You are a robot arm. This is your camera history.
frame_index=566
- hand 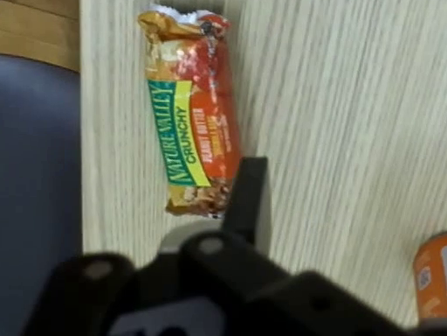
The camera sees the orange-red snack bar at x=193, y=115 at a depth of 33.3 centimeters.
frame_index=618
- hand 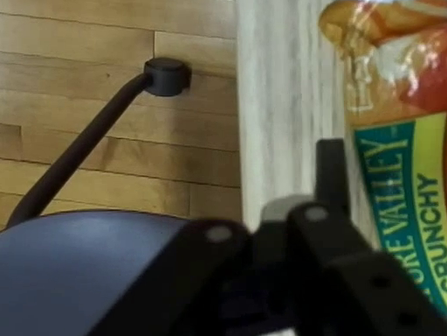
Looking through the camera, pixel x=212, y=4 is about 90.7 centimeters away.
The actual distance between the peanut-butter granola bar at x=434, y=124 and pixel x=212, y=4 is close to 78.7 centimeters.
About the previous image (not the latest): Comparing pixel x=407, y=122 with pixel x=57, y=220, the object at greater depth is pixel x=57, y=220.
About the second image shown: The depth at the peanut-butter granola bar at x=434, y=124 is 15.5 centimeters.
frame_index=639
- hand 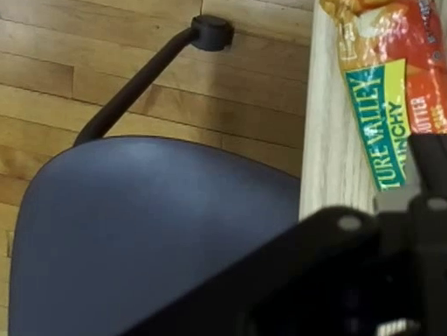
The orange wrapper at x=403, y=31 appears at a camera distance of 22.5 centimeters.
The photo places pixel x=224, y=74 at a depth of 105.2 centimeters.
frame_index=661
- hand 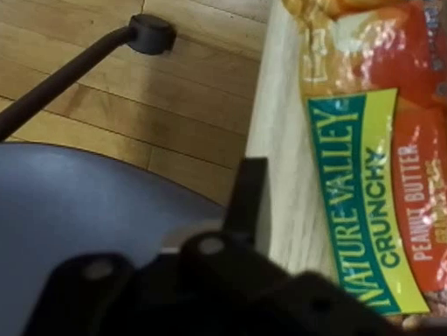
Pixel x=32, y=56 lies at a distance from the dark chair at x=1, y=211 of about 50.4 centimeters.
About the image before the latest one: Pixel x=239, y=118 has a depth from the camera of 107.7 centimeters.
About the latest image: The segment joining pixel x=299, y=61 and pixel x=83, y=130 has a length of 88.8 centimeters.
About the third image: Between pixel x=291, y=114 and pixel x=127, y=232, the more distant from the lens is pixel x=291, y=114.
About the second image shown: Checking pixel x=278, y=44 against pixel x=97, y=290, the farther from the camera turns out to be pixel x=97, y=290.
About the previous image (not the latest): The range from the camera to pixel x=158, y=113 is 111.5 centimeters.
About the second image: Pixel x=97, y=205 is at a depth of 107.9 centimeters.
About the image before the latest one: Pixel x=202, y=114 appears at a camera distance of 109.3 centimeters.
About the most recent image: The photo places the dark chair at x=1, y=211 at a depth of 56.0 centimeters.
